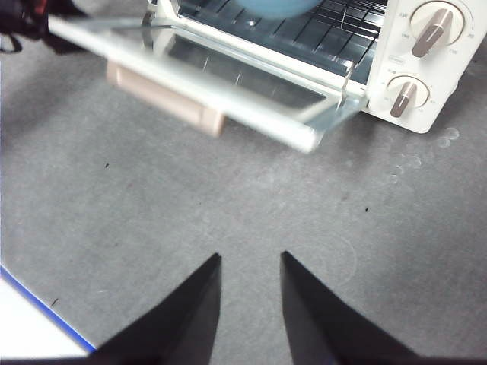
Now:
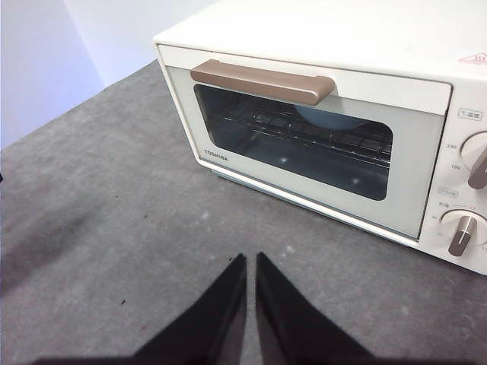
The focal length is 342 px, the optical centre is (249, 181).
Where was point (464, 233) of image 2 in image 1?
[404, 97]
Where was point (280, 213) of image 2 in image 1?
[247, 81]
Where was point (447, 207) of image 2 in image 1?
[394, 73]
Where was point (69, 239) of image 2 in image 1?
[41, 110]
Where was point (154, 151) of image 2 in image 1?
[112, 13]
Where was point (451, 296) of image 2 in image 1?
[388, 150]
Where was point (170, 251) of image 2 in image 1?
[143, 119]
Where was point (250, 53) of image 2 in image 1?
out of view
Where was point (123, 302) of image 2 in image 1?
[107, 165]
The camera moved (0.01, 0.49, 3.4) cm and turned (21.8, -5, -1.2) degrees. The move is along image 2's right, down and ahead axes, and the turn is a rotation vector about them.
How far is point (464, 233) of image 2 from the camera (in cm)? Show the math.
Match in image 1: (404, 97)
Lens distortion: small
Corrected for the turn = (404, 97) rotated by (-21.8, 5, 1.2) degrees = (439, 232)
Parallax in x = 439 - 464 = -25 px
Pixels from centre = 439 - 249 = 190 px
Depth = (focal length * move right - pixels from centre * move ahead) / parallax = (342 * 0.01 - 190 * 3.4) / (-25) = (3.42 - 646) / (-25) = -642.58 / (-25) = 25.7 cm
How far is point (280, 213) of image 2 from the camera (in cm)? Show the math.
Match in image 1: (247, 81)
Lens distortion: small
Corrected for the turn = (247, 81) rotated by (-21.8, 5, 1.2) degrees = (277, 214)
Parallax in x = 277 - 280 = -3 px, too small to triangulate
Depth ≈ 42.7 cm
